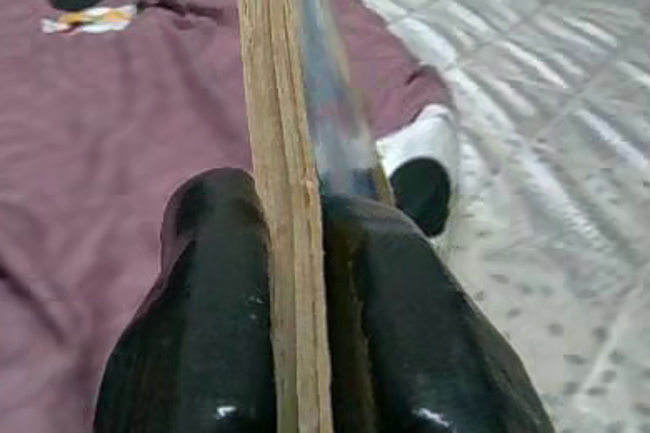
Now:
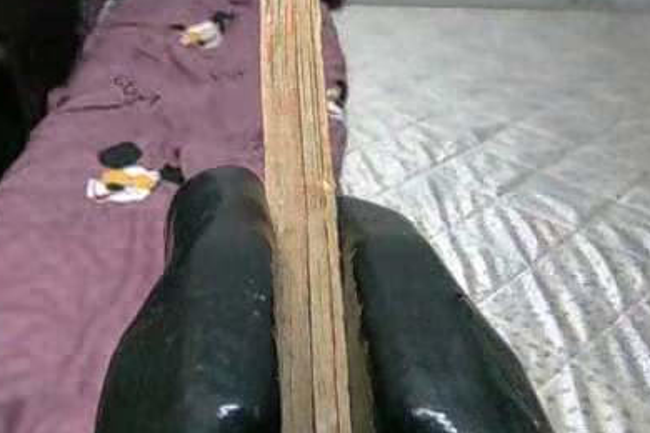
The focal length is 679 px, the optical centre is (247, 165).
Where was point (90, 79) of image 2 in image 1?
out of view
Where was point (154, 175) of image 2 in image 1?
[128, 9]
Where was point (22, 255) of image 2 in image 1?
out of view
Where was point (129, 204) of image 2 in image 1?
[107, 33]
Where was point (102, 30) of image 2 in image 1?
out of view
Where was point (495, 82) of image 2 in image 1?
out of view
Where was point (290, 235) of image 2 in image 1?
moved
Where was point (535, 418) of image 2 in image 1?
on the gripper
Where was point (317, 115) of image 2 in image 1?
moved
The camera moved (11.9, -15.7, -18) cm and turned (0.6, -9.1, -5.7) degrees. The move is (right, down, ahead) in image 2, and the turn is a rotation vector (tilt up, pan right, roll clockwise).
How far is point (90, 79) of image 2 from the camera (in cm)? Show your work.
Match in image 1: out of view, so can't triangulate
Depth ~ 104.8 cm
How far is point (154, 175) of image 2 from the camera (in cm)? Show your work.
Match in image 1: (128, 9)
Lens distortion: small
With the camera's turn undone = (128, 9) rotated by (-0.6, 9.1, 5.7) degrees = (252, 13)
Parallax in y = 13 - 175 = -162 px
Pixels from centre = 13 - 165 = -152 px
Depth = (focal length * move down - pixels from centre * move ahead) / parallax = (679 * (-15.7) - (-152) * (-18)) / (-162) = (-10660.3 - 2736) / (-162) = -13396.3 / (-162) = 82.7 cm
